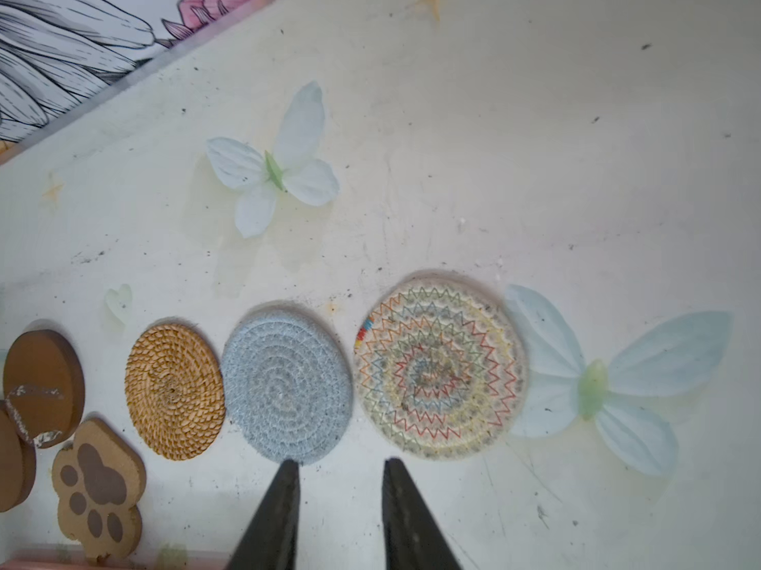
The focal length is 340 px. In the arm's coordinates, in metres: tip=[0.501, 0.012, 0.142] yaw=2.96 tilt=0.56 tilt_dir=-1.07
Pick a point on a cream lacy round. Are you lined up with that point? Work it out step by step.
Cream lacy round: pixel (440, 371)
Going straight down, the gripper lands at: (412, 355)
Gap right in the image ~ 0.017 m
Gap up in the image ~ -0.008 m
Image right, in the arm's axes = (cos(yaw), sin(yaw)) = (cos(2.96), sin(2.96)) = (-0.984, 0.181)
Image up, in the arm's axes = (-sin(yaw), cos(yaw)) = (-0.181, -0.984)
Move = gap right * image right + gap up * image up = 0.017 * (-0.984, 0.181) + (-0.008) * (-0.181, -0.984) = (-0.015, 0.011) m
Goal = tip + move = (0.501, 0.012) + (-0.015, 0.011) = (0.486, 0.023) m
Distance to move = sqrt((-0.015)**2 + 0.011**2) = 0.019 m
Lined up (within 0.02 m)? 0.019 < 0.02, so yes
